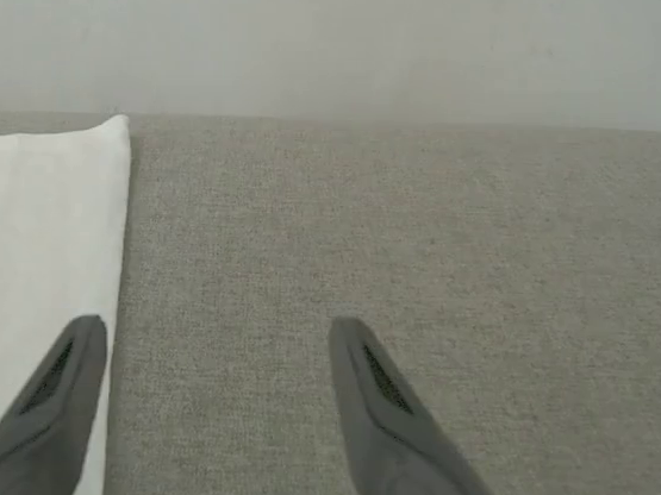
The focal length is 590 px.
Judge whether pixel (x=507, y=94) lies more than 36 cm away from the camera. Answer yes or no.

yes

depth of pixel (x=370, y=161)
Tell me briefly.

Depth: 30.6 cm.

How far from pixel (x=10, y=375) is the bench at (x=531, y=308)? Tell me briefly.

Looks like 18.5 cm.

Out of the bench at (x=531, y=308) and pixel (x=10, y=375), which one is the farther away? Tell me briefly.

The bench at (x=531, y=308) is further away.

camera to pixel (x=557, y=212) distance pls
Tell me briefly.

I'd say 28.8 cm.

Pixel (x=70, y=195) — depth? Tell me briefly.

I'd say 24.3 cm.

